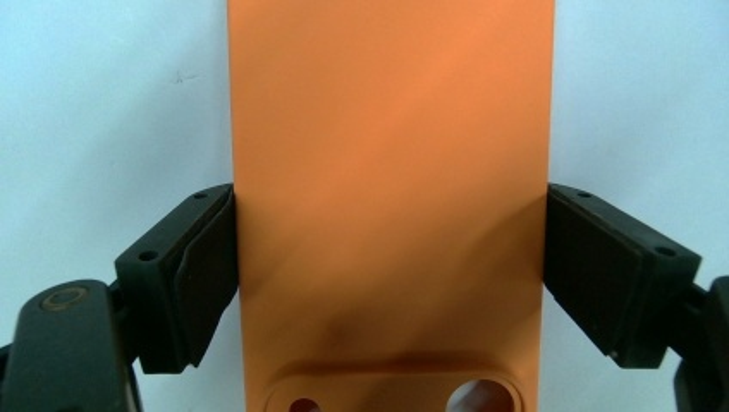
depth of point (551,162) Answer: 10.2 centimetres.
Range to point (532,254)? Answer: 8.6 centimetres.
What distance separates point (310,189) from the camera? Answer: 8.2 centimetres.
What depth does the camera see point (45,201) at? Answer: 9.9 centimetres.
What's the distance from my viewpoint to point (533,117)? Answer: 8.1 centimetres.
Tell me the distance from the viewpoint to point (612,71). Answer: 9.9 centimetres.
Straight-line distance, point (310,189) to point (551,162)? Answer: 6.6 centimetres.
